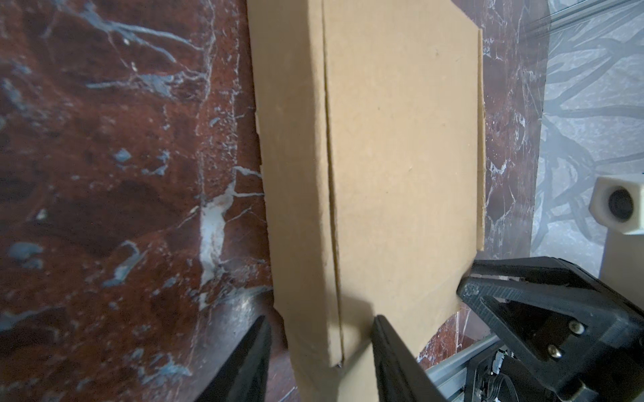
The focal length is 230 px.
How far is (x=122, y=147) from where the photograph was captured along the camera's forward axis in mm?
84

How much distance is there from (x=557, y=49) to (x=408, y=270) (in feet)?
2.882

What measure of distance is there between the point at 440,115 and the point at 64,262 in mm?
175

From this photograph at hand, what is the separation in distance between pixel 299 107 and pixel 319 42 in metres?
0.020

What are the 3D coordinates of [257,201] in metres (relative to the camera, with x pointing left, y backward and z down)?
(0.033, -0.116, 0.001)

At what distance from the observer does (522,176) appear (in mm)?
466

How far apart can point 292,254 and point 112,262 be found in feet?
0.217

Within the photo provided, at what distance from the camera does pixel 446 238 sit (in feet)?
0.476

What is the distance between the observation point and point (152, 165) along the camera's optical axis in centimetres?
8.9

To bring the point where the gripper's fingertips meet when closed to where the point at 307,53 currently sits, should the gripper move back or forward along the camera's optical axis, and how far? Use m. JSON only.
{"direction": "back", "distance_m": 0.020}

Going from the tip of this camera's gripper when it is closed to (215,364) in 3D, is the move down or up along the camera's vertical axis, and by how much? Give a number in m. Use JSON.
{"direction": "down", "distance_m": 0.022}

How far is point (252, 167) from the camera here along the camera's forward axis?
0.375 ft

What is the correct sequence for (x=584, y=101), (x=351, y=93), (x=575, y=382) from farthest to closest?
1. (x=584, y=101)
2. (x=575, y=382)
3. (x=351, y=93)

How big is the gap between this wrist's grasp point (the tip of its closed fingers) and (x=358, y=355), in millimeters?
20

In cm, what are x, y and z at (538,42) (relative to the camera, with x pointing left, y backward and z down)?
(-48.9, -50.8, -33.2)

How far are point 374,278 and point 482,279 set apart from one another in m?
0.118

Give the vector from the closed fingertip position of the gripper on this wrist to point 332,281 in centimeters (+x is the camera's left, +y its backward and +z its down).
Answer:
(-0.5, 1.0, -2.2)

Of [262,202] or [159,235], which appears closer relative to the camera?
[159,235]

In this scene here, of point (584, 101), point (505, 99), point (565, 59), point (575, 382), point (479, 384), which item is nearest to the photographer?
point (575, 382)

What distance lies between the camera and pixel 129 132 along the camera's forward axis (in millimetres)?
85

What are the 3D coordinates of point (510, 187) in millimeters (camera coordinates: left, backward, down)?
(-343, -410, -21)

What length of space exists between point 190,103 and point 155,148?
0.90 inches

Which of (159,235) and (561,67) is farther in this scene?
(561,67)

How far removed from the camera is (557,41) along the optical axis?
614 mm

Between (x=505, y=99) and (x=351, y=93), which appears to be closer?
(x=351, y=93)

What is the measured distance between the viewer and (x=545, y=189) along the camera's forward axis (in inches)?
22.96

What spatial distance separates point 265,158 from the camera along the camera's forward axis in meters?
0.108
